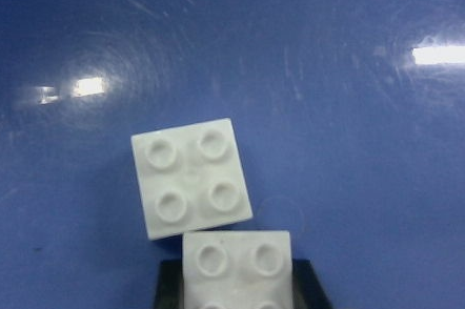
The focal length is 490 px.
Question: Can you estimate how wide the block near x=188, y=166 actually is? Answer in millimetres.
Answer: Approx. 32 mm

